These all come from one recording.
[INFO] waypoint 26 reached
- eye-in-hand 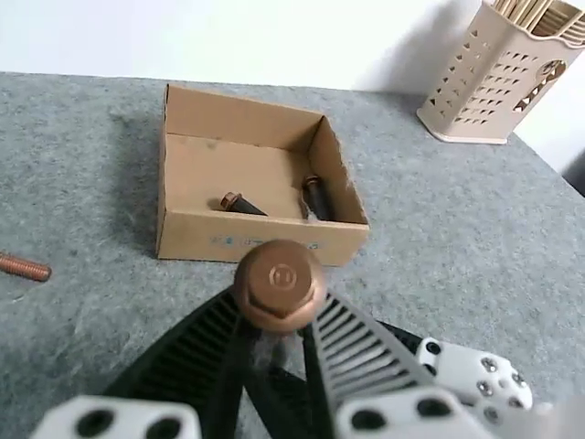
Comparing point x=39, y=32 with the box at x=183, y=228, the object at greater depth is point x=39, y=32.
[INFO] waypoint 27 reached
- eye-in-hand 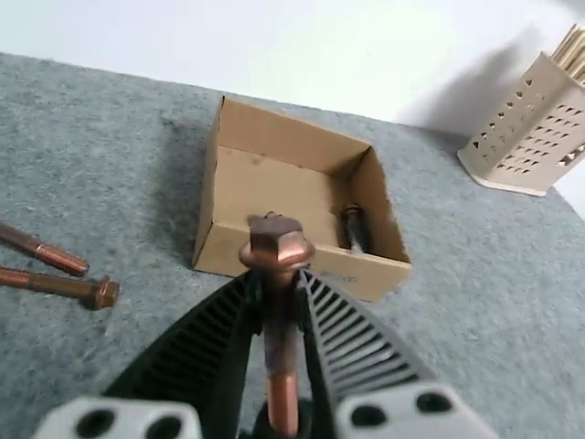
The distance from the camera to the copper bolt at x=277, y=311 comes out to 11.5 cm.
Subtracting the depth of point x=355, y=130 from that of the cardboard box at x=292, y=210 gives -14.6 cm.
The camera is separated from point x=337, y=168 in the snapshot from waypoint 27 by 42.5 cm.
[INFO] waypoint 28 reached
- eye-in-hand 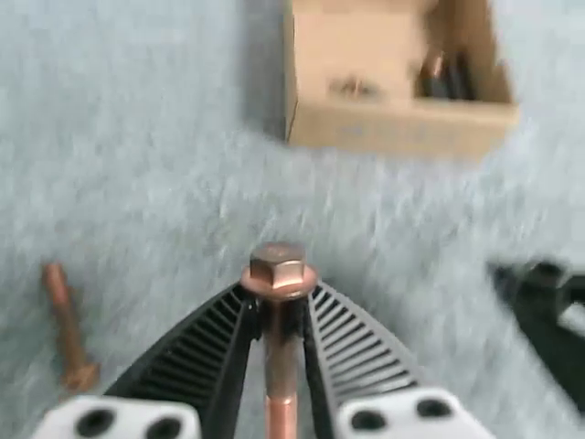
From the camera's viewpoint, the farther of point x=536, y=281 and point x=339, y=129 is point x=339, y=129.
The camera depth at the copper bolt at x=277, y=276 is 11.3 cm.
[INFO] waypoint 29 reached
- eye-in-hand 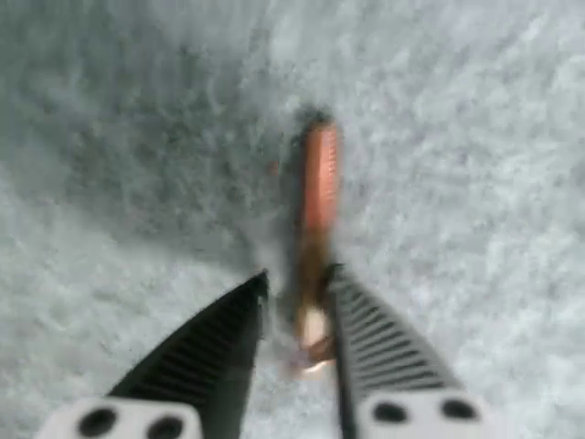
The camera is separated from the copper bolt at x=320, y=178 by 11.0 cm.
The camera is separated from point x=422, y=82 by 10.6 cm.
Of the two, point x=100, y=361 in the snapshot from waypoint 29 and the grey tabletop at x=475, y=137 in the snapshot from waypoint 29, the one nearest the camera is the grey tabletop at x=475, y=137 in the snapshot from waypoint 29.
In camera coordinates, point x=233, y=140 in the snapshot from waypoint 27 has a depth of 38.8 cm.
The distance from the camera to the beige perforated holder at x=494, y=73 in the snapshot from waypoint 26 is 49.9 cm.
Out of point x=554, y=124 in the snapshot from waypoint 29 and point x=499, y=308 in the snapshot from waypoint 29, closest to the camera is point x=554, y=124 in the snapshot from waypoint 29.
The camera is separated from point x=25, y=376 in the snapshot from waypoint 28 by 22.3 cm.
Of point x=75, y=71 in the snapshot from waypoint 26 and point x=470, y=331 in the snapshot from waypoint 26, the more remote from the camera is point x=75, y=71 in the snapshot from waypoint 26.
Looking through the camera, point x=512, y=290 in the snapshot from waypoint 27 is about 42.2 cm away.
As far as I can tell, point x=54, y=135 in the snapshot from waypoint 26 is 34.7 cm from the camera.
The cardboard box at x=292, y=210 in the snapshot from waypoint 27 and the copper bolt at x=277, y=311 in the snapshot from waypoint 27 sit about 25.9 cm from each other.
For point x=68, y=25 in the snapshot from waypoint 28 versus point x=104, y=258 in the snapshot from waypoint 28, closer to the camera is point x=104, y=258 in the snapshot from waypoint 28.
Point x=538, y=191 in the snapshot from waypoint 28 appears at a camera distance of 32.0 cm.
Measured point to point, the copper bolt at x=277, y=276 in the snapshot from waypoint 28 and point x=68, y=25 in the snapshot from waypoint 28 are 32.3 cm apart.
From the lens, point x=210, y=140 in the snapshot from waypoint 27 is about 36.6 cm away.
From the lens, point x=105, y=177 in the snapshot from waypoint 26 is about 33.4 cm away.
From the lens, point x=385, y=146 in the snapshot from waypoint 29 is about 11.2 cm away.
